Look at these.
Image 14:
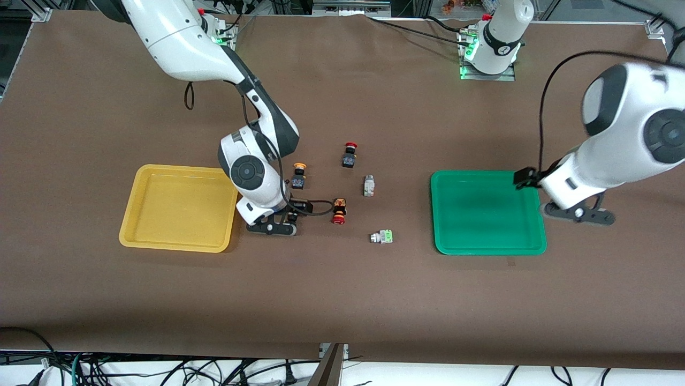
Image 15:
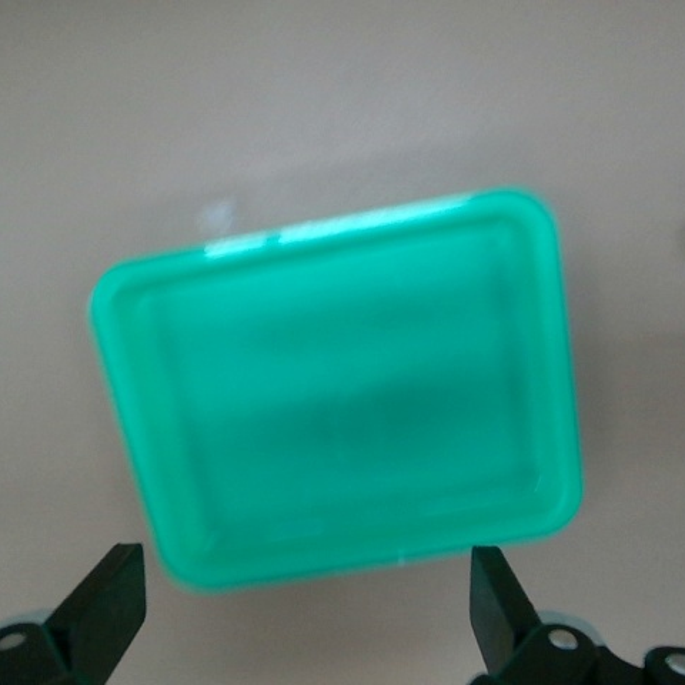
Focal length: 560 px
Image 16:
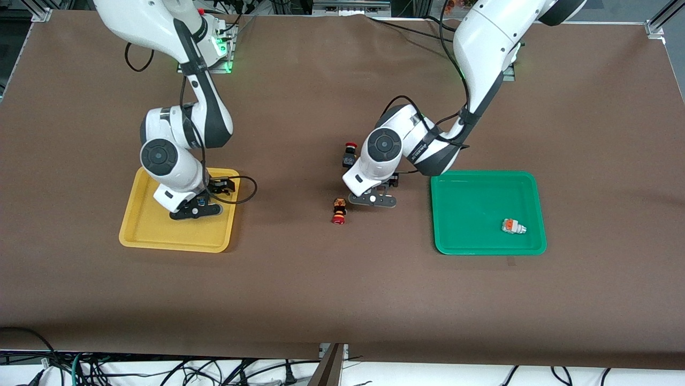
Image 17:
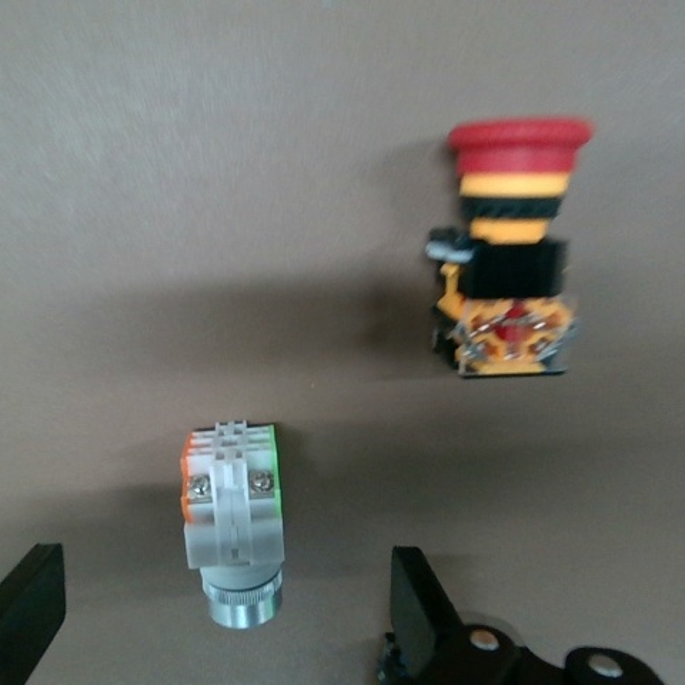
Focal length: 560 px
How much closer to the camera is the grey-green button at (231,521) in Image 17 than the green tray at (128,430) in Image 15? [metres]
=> 0.237 metres.
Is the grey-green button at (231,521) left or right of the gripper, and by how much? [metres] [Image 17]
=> 0.001 metres to the right.
